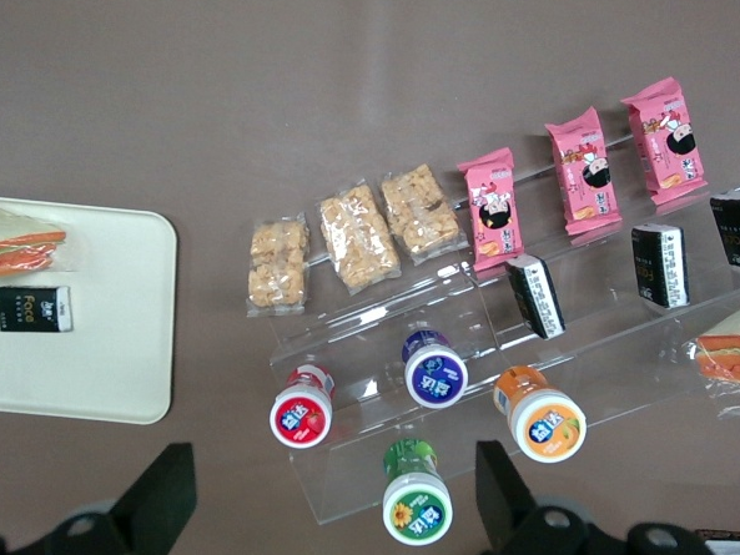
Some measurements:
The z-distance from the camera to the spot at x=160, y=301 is 23.0 inches.
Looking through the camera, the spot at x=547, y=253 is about 22.2 inches away.
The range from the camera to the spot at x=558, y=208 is 22.5 inches.
